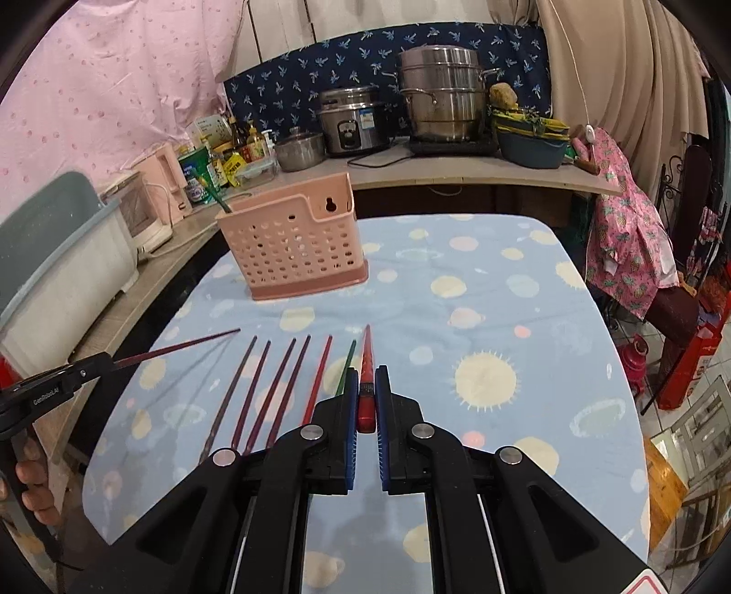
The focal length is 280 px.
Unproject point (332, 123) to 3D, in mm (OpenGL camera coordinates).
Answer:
(-117, 625, -813)

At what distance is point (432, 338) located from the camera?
0.301 meters

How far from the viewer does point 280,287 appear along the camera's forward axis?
1.322 ft

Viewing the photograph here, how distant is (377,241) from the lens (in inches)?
19.01

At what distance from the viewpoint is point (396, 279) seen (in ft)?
1.289

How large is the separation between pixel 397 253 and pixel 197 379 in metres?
0.348

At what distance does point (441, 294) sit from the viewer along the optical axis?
352 mm

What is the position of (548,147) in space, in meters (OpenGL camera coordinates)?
(0.491, 0.432, -0.561)

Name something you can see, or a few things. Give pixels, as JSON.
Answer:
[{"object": "brighter red chopstick", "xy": [365, 361]}]

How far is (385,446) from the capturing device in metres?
0.070

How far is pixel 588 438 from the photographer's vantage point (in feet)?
0.573

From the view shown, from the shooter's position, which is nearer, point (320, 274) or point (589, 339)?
point (589, 339)

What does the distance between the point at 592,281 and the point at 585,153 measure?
0.488m

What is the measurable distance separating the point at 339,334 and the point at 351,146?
782 mm

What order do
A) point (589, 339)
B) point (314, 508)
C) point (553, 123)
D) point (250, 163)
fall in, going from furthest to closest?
point (250, 163)
point (553, 123)
point (589, 339)
point (314, 508)

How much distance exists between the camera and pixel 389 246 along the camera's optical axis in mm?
461

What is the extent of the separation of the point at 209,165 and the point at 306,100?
54.9 cm

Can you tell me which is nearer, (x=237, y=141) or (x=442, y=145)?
(x=442, y=145)
